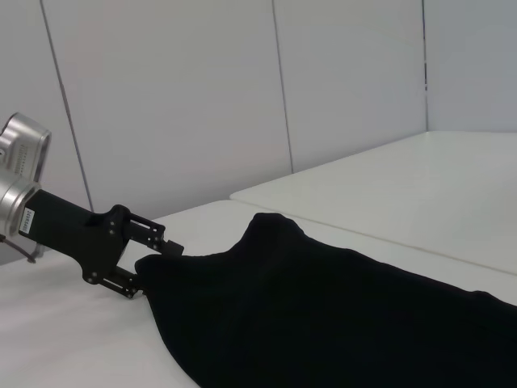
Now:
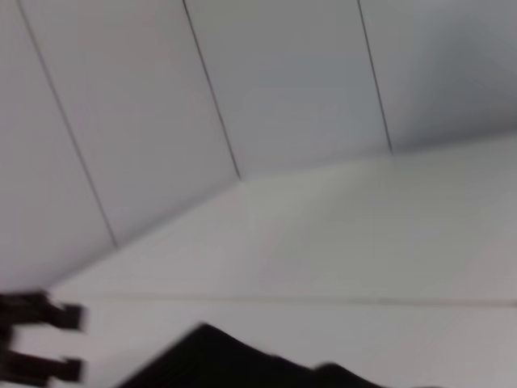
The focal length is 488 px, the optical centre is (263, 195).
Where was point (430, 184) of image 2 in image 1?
out of view
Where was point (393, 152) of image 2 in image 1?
out of view
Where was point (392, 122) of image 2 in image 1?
out of view
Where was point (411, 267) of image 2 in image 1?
out of view
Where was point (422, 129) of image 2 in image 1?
out of view
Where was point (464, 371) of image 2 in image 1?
out of view
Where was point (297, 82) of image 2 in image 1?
out of view
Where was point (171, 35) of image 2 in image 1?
out of view
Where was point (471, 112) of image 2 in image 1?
out of view
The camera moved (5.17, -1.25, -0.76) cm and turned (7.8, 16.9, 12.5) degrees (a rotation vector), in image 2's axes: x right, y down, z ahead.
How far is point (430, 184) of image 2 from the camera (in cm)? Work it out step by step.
In image 1: out of view, so can't triangulate
Depth by eye ≈ 78.6 cm
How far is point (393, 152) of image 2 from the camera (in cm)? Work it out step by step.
In image 1: out of view, so can't triangulate
Depth by eye ≈ 99.0 cm
